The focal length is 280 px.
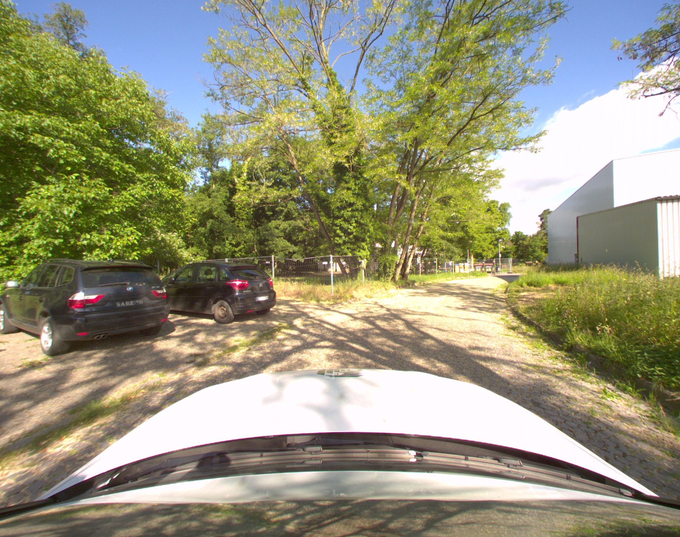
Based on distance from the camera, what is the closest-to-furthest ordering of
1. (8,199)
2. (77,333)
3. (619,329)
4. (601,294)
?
(77,333) → (619,329) → (601,294) → (8,199)

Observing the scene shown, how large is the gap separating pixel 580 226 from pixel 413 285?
18254 mm

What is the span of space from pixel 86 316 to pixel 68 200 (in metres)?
7.63

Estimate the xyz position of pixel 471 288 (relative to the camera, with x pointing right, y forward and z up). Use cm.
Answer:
(826, 1764, -122)

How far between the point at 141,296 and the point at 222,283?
2234mm

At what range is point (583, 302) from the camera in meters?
6.28

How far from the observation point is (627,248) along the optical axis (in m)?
17.0

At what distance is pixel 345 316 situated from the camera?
833cm

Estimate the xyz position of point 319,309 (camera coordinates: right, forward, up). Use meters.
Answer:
(-0.77, 9.84, -1.45)

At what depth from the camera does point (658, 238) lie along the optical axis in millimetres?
13754

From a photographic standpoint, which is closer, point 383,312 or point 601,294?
point 601,294

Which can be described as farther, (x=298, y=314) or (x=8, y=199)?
(x=8, y=199)

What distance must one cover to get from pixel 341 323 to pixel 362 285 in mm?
7853

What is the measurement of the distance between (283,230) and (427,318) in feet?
87.7

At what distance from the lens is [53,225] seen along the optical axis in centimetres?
891

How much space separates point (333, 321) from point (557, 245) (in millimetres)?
83458

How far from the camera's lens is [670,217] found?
44.4 feet

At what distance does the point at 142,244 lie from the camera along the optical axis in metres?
13.7

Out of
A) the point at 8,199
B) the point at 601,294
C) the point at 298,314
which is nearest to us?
the point at 601,294

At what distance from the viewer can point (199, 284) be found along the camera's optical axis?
757 centimetres

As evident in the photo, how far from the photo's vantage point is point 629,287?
495 centimetres

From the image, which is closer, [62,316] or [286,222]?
[62,316]

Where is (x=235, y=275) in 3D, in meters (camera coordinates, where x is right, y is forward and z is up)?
(-2.86, 7.48, -0.19)
